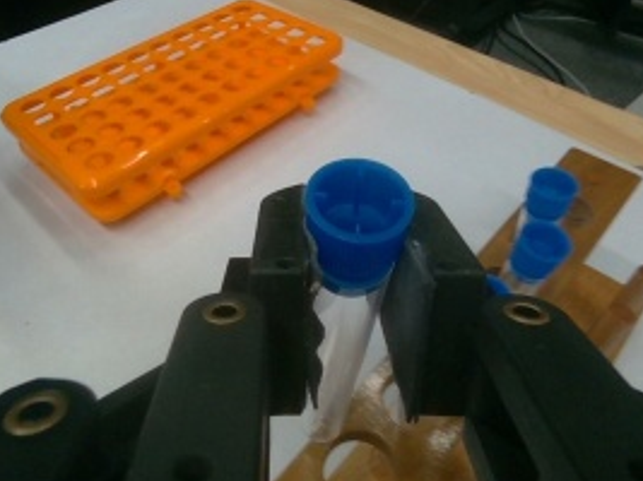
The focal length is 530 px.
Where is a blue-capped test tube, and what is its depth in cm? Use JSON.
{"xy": [360, 198], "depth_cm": 9.4}
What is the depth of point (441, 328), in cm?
7.6
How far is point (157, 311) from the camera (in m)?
0.30
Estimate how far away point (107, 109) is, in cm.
36.6
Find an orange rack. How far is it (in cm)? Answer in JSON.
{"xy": [133, 123], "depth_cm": 35.2}
